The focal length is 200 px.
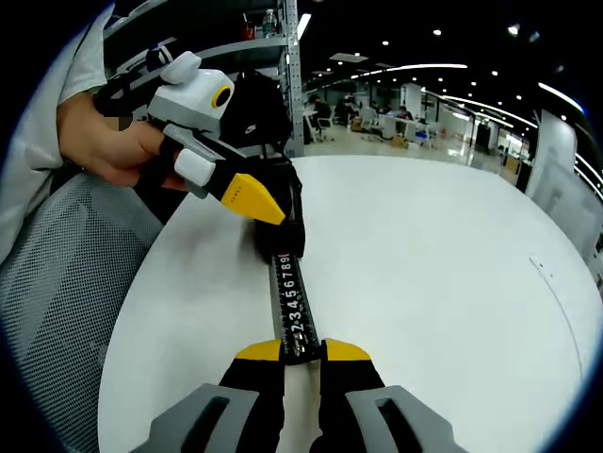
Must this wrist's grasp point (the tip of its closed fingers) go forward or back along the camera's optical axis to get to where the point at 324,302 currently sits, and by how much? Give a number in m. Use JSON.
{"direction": "forward", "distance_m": 0.041}

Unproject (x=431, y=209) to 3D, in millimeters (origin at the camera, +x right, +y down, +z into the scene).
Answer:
(209, -47, 282)

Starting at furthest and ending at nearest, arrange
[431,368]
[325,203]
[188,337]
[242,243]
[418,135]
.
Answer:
[418,135]
[325,203]
[242,243]
[188,337]
[431,368]

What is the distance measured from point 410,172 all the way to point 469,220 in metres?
0.214

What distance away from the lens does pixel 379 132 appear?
4103 mm

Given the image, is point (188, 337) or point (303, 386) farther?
point (188, 337)

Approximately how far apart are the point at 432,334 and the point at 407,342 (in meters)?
0.026

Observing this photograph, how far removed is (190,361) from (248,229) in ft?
0.591

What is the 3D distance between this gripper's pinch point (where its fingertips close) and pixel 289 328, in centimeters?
1.8

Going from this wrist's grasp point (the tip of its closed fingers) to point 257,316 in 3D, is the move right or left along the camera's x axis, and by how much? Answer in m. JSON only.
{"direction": "left", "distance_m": 0.044}

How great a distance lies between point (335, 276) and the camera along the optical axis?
0.621ft

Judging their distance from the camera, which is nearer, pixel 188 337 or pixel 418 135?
pixel 188 337

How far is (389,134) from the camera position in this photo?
154.92 inches

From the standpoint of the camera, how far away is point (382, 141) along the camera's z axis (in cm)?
396.6

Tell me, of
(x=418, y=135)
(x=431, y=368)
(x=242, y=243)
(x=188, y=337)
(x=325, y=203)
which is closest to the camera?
(x=431, y=368)

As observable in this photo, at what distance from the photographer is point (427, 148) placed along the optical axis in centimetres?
362.1

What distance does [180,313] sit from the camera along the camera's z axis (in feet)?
0.508

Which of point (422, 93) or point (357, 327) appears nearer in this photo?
point (357, 327)

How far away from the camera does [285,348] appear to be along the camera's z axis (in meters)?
0.104

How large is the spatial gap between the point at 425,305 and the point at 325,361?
0.124 metres

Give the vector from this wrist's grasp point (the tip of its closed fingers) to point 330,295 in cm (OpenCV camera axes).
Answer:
(1.8, -1.1, 4.6)

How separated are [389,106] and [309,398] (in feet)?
20.922

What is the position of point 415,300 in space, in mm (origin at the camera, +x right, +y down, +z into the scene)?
(101, 57, 158)

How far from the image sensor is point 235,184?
134mm

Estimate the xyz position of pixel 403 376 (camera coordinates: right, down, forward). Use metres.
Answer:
(0.071, 0.099, 0.106)

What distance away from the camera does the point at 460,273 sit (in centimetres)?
17.4

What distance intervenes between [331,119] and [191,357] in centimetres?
546.2
